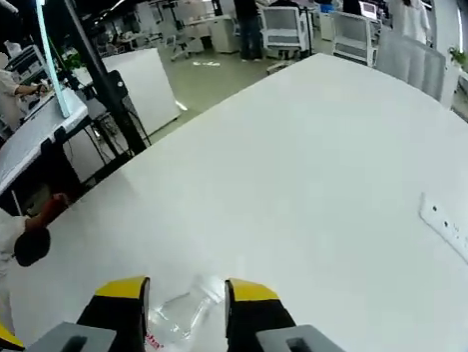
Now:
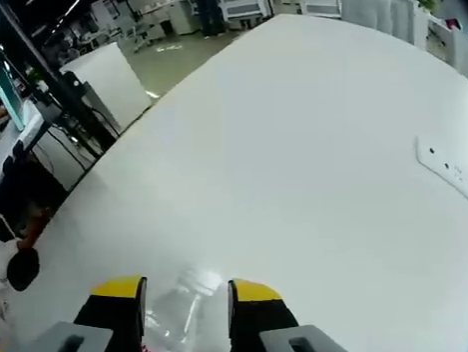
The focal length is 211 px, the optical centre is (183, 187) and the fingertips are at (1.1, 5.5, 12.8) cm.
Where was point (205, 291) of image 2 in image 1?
[214, 297]
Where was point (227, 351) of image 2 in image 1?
out of view
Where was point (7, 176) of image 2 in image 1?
[41, 156]
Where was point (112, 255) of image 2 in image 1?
[126, 254]
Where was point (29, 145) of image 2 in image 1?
[69, 133]
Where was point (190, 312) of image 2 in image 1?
[198, 312]
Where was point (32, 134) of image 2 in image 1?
[74, 123]
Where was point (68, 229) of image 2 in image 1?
[86, 221]
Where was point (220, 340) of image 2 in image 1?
[216, 347]
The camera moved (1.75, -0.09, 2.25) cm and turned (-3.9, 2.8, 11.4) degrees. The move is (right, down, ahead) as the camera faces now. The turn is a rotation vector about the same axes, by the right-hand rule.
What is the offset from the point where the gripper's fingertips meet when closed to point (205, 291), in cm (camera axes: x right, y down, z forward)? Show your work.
In image 1: (214, 297)
Lens distortion: too large to triangulate
Depth by eye ≈ 14.1 cm
Right of the camera ≈ 1.5 cm
Down from the camera ≈ 7.6 cm
From the fingertips = (right, down, depth) - fingertips = (1.5, 7.6, 14.1) - (1.1, 5.5, 12.8) = (0.4, 2.1, 1.3) cm
If I closed now, would that point be between the fingertips? no
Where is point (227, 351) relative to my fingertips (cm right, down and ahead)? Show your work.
In image 1: out of view, so can't triangulate
Depth by eye ≈ 13.6 cm
Right of the camera ≈ 3.6 cm
Down from the camera ≈ 13.8 cm
From the fingertips = (right, down, depth) - fingertips = (3.6, 13.8, 13.6) - (1.1, 5.5, 12.8) = (2.5, 8.3, 0.8) cm
If I closed now, would that point be between the fingertips? no
